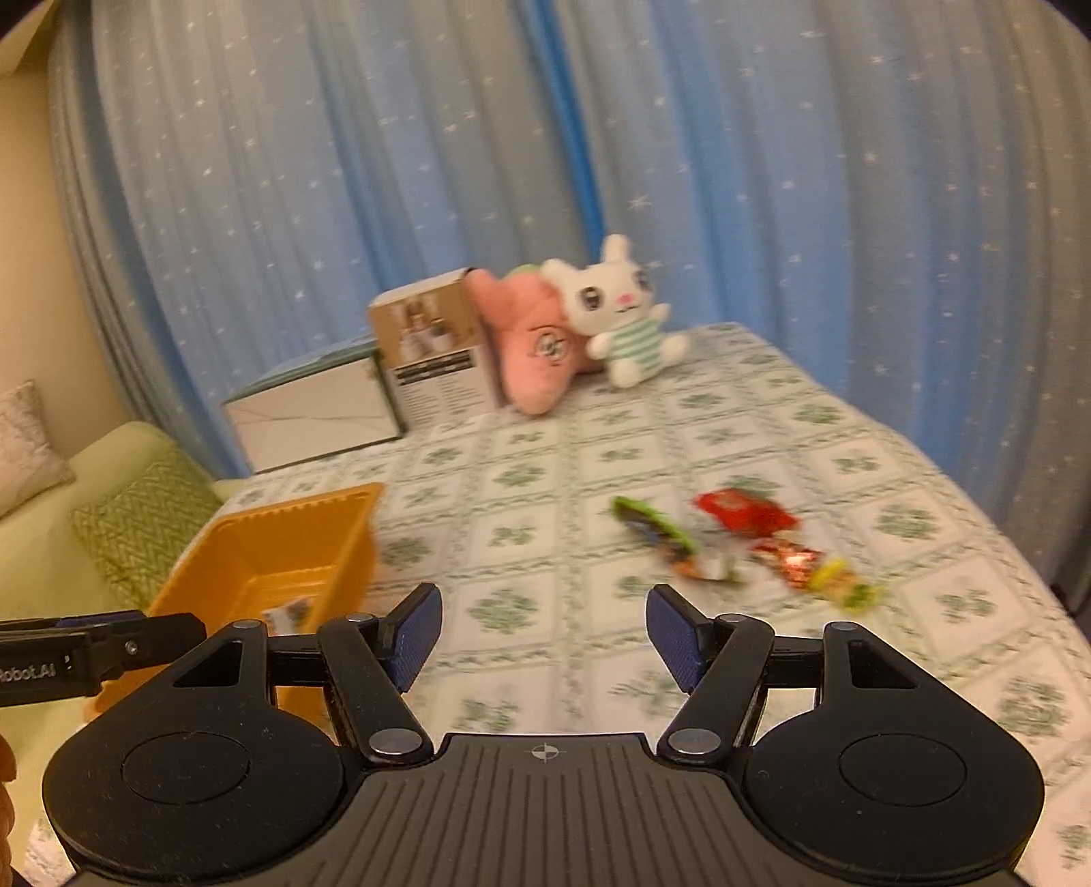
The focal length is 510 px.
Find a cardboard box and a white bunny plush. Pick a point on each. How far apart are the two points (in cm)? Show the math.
Cardboard box: pixel (434, 343), depth ≈ 63.3 cm
White bunny plush: pixel (607, 300), depth ≈ 57.8 cm
Gap across the image ≈ 22.0 cm
Depth gap = 63.3 - 57.8 = 5.5 cm
Distance = √(gap across the image² + depth gap²) = √(22.0² + 5.5²) = 22.7 cm
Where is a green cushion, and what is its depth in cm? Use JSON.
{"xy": [134, 534], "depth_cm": 97.4}
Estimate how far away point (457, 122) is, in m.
0.73
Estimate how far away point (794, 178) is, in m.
0.65
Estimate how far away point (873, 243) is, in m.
0.65
